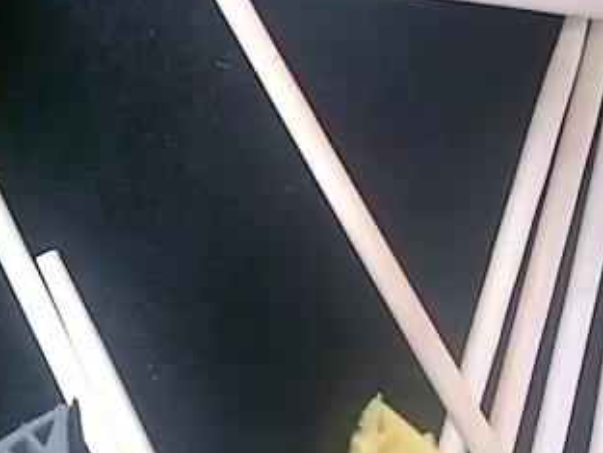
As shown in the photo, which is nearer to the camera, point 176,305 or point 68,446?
point 68,446

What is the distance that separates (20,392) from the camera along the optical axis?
16.5 centimetres

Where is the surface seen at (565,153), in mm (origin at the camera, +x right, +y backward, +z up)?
(51, -185, 14)

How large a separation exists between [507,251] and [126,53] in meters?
0.085

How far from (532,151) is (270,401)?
0.234 feet

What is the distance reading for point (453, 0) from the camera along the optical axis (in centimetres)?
18.6

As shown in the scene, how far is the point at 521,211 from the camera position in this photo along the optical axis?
18.2 centimetres

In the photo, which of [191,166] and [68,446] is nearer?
[68,446]

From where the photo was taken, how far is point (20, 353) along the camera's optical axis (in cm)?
16.6

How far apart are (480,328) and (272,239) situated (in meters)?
0.044

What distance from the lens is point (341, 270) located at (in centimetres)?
17.7

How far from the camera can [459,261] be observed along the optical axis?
0.590 feet

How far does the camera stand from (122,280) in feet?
0.561

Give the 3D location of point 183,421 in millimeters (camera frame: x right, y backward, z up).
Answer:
(-23, -169, -38)

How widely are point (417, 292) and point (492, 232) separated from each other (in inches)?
0.74

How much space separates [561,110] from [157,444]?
103mm

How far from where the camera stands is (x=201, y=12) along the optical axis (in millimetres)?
180

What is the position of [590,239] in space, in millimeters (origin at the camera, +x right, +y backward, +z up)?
(56, -184, -3)

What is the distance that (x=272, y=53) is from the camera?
0.582 ft

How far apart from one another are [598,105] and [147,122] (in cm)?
8.9
